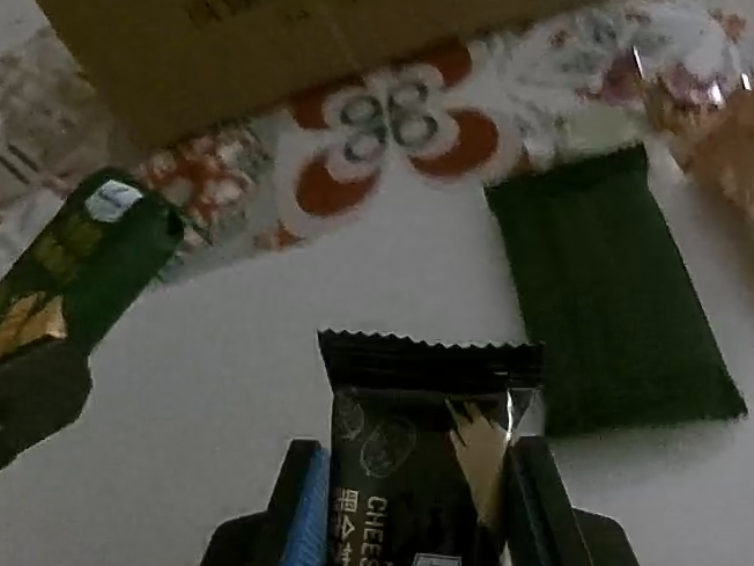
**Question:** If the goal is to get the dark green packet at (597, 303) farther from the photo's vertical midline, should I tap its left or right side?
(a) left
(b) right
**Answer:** a

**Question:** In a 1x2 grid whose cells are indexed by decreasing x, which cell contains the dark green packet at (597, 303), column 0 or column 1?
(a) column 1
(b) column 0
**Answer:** b

